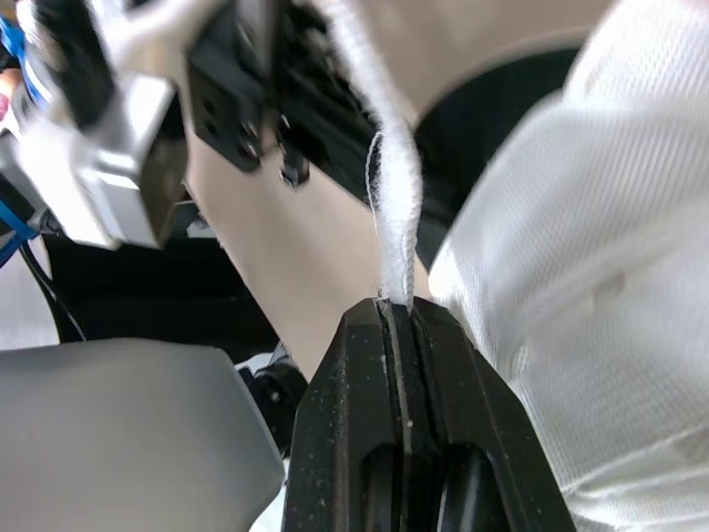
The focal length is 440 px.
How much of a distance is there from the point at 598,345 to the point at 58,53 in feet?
0.42

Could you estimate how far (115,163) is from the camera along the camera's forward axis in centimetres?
10.6

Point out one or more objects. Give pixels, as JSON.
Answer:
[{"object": "white strap", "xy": [394, 211]}]

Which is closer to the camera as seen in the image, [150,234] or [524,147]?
[524,147]

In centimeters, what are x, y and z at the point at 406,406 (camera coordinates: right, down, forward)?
(0.7, 2.0, 6.0)

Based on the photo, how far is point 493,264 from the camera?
9.7 centimetres

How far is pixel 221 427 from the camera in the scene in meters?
0.28

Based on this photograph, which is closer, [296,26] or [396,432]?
[396,432]

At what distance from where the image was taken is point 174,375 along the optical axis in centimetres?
29.1

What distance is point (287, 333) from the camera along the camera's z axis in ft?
0.93

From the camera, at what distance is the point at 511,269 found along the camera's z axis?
9.3 cm

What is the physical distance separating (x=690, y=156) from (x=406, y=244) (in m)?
0.06

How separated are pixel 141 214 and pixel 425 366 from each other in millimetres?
92

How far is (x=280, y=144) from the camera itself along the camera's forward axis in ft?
0.52

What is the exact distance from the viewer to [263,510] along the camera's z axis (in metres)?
0.27

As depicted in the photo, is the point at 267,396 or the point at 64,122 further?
the point at 267,396

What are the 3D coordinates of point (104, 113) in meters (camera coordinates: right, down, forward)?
(-0.065, -0.040, 0.111)
